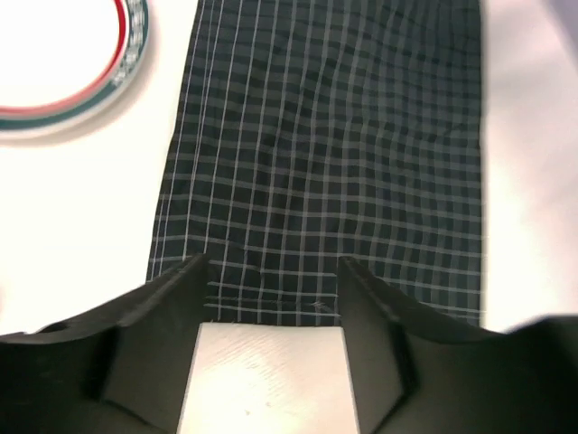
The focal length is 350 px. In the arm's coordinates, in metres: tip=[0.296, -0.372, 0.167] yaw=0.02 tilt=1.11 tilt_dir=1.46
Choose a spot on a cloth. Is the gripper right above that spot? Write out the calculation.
Cloth: at (326, 142)
Spot straight below the gripper: (233, 278)
Gap right in the picture: about 0.077 m
Gap up in the picture: about 0.119 m
Picture right, in the arm's axes = (cos(yaw), sin(yaw)) = (cos(0.02), sin(0.02)) = (1.000, 0.020)
Picture up, in the arm's axes = (-sin(yaw), cos(yaw)) = (-0.020, 1.000)
Move = gap right * picture right + gap up * picture up = 0.077 * (1.000, 0.020) + 0.119 * (-0.020, 1.000) = (0.075, 0.121) m
Goal = tip + move = (0.296, -0.372) + (0.075, 0.121) = (0.371, -0.251) m
Length of the move = sqrt(0.075^2 + 0.121^2) = 0.142 m
Lined up (within 0.02 m)? 0.142 >= 0.02, so no
